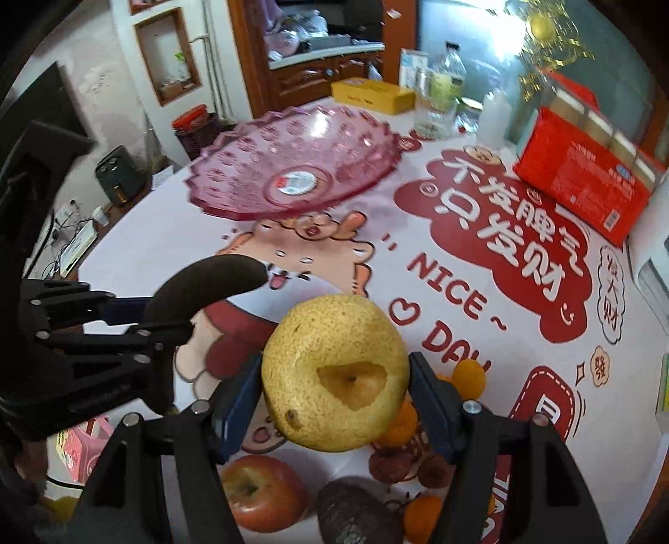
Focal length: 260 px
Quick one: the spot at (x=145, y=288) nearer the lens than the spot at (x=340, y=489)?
nope
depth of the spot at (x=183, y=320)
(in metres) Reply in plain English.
Along the camera's viewing axis, the spot at (x=183, y=320) is 0.151 meters out.
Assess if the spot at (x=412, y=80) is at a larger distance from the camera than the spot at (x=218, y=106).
nope
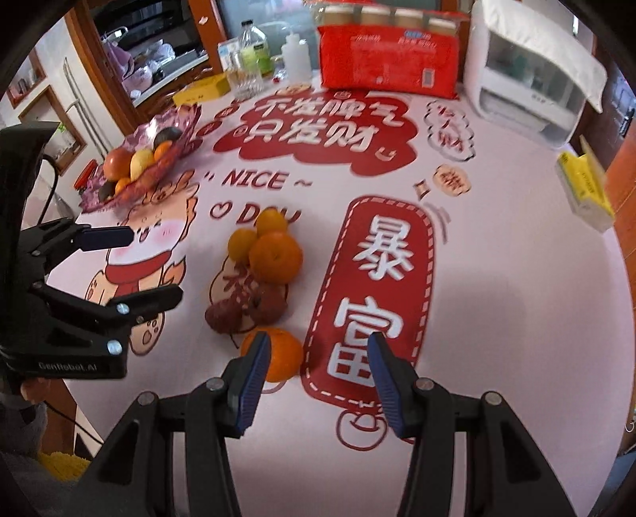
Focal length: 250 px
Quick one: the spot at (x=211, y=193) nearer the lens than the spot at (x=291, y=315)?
nope
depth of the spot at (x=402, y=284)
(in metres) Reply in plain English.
Along the camera's viewing axis, the spot at (x=402, y=284) is 0.204 meters out.
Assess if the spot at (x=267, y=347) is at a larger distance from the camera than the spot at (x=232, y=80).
nope
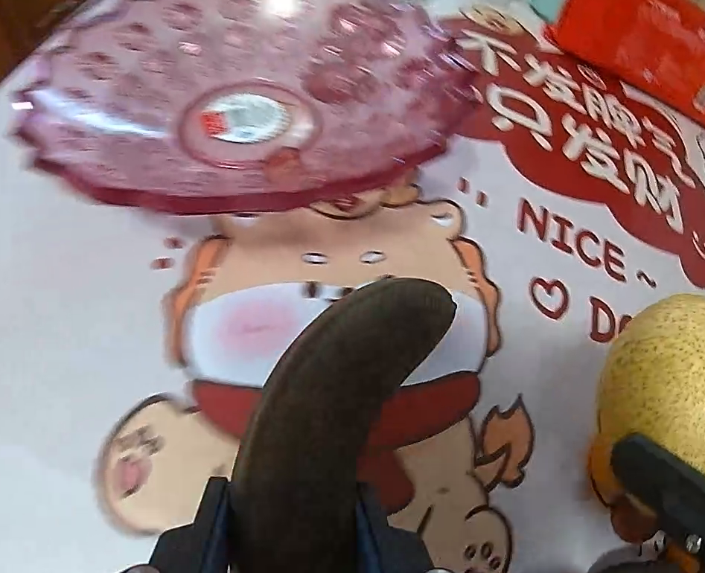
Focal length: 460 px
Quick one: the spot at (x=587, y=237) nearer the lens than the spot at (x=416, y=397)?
nope
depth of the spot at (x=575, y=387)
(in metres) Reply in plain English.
Along the camera's viewing axis, the spot at (x=575, y=387) is 0.240 meters out.
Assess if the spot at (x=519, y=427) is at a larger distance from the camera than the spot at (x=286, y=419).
yep
